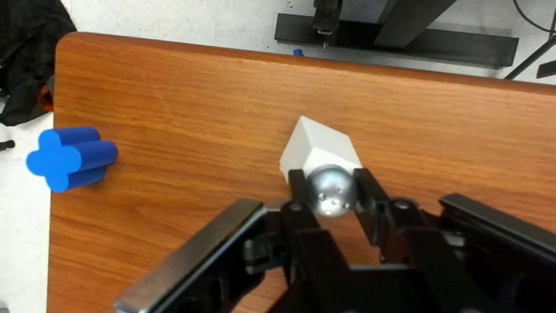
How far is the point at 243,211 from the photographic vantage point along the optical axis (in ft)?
0.403

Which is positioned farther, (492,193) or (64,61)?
(64,61)

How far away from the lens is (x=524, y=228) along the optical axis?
0.109m

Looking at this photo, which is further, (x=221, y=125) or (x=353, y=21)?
(x=353, y=21)

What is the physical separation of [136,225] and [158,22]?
0.871 m

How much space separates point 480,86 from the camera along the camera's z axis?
0.214 meters

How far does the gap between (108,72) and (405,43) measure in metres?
0.724

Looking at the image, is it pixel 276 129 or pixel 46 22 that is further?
pixel 46 22

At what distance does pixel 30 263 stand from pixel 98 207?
48.97 inches

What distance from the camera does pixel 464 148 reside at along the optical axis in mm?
219

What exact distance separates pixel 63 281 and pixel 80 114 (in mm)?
145

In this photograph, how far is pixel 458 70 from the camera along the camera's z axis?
879 mm

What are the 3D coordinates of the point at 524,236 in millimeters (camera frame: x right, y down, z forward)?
(76, 25, 104)

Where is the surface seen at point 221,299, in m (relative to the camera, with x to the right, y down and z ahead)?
(-0.015, 0.037, 0.086)

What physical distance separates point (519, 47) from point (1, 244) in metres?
1.758

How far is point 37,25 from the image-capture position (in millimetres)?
978

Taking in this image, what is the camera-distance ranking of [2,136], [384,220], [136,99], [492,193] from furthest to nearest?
[2,136]
[136,99]
[492,193]
[384,220]

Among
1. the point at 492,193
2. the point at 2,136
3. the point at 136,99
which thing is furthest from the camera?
the point at 2,136

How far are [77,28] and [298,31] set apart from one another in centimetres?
67.4

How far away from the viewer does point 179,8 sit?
963 mm

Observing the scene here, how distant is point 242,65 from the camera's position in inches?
9.38

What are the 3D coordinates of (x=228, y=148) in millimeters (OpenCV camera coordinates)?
(-37, -6, 247)

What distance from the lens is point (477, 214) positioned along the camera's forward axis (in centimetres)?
11.6
